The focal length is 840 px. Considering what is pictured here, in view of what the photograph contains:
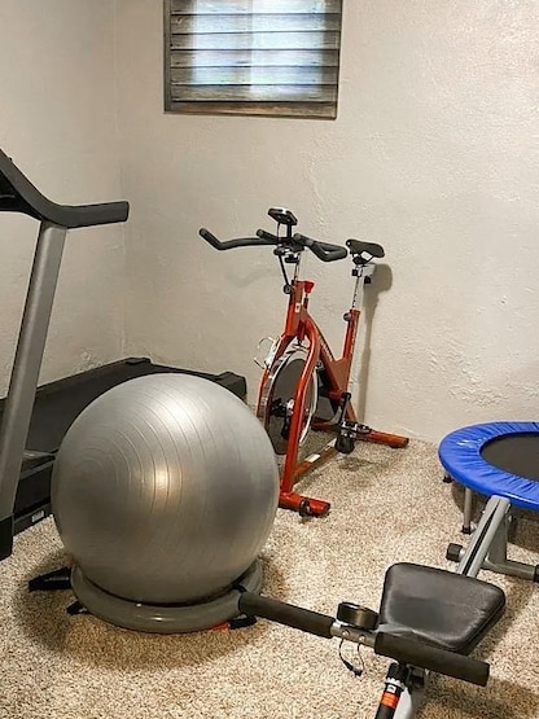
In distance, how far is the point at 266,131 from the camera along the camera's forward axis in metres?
4.15

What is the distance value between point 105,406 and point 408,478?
1671 millimetres

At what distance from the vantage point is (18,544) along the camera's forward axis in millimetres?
3047

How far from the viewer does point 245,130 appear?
420cm

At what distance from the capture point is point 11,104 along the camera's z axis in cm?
388

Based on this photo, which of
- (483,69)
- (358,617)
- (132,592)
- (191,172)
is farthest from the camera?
(191,172)

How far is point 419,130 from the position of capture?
3.78 metres

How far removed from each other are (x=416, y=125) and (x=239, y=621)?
2.35 meters

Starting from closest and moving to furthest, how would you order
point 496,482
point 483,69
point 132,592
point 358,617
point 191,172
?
point 358,617 < point 132,592 < point 496,482 < point 483,69 < point 191,172

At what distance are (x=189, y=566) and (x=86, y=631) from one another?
0.42 meters

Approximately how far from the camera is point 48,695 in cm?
224

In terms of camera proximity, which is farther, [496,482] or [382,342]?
[382,342]

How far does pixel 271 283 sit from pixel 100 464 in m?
2.09

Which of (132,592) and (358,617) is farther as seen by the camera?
(132,592)

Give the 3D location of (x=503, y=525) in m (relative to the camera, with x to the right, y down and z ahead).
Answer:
(0.79, 0.56, 2.82)

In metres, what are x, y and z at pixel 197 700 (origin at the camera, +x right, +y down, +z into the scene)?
(-0.19, 0.91, 2.24)

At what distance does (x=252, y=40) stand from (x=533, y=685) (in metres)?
3.13

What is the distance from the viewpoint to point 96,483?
238 cm

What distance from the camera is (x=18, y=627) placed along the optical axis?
2.53 m

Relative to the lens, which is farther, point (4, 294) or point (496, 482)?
point (4, 294)

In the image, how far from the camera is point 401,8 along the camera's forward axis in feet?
12.2

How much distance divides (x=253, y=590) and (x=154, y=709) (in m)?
0.55

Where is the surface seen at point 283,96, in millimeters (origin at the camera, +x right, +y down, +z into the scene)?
(66, -1271, 4065)
